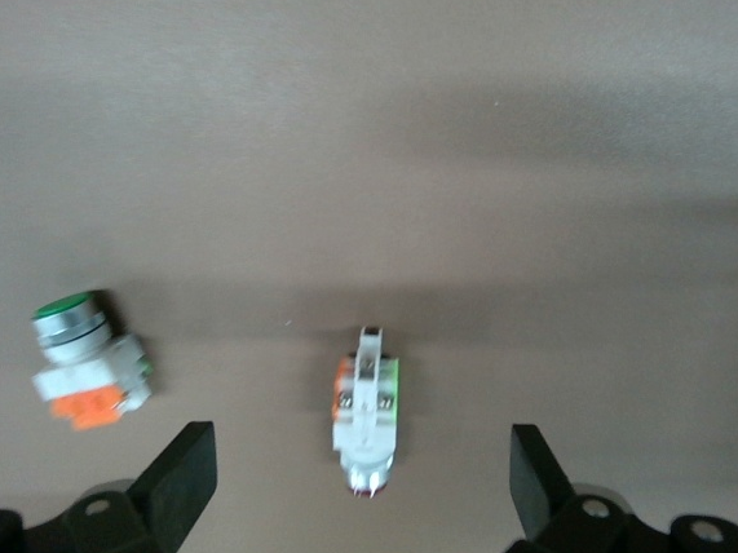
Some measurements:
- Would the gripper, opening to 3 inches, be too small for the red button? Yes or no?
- no
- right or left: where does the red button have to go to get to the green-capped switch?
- left
